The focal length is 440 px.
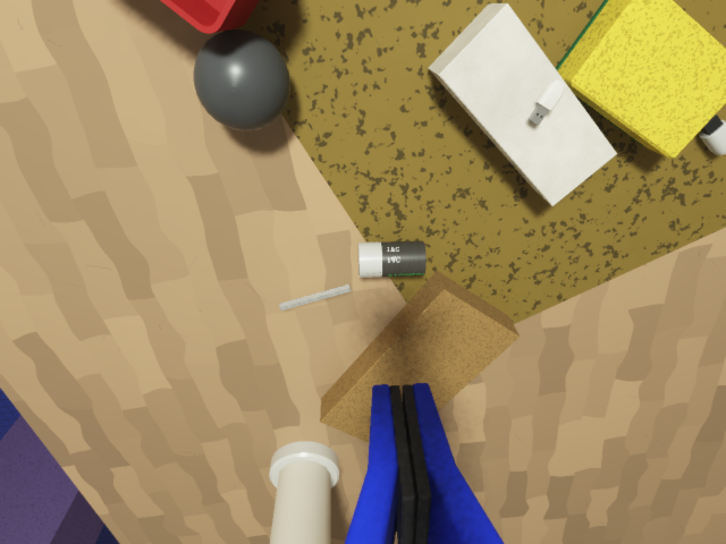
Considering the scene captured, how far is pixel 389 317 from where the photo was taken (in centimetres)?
47.3

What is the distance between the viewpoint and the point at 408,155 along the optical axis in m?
0.39

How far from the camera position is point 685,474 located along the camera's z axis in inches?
25.25

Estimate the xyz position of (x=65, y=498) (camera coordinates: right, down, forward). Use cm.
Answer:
(-68.1, 51.8, 101.7)

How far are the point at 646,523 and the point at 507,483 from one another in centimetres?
26.9

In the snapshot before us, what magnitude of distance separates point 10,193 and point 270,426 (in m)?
0.36

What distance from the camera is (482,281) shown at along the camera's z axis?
1.492 ft

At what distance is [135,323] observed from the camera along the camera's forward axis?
18.16 inches

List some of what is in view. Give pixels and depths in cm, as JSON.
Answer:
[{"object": "plug", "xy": [547, 100], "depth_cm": 31.4}, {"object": "sponge", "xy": [648, 71], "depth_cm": 32.1}, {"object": "ball", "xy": [242, 79], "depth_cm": 28.8}, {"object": "battery", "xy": [391, 258], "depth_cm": 40.1}, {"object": "box", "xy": [507, 98], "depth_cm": 32.2}]

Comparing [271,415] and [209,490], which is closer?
[271,415]

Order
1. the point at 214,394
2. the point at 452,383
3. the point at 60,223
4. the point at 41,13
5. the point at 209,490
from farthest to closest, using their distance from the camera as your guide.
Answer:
1. the point at 209,490
2. the point at 214,394
3. the point at 452,383
4. the point at 60,223
5. the point at 41,13

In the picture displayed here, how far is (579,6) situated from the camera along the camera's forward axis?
1.092 ft

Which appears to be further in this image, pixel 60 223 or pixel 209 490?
pixel 209 490

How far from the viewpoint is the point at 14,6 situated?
31.7cm

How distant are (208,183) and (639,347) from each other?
49.7 centimetres

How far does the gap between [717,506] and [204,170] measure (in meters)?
0.87

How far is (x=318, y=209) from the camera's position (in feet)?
1.33

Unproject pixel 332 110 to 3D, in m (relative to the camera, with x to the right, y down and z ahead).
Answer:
(-0.025, -0.132, 0.363)
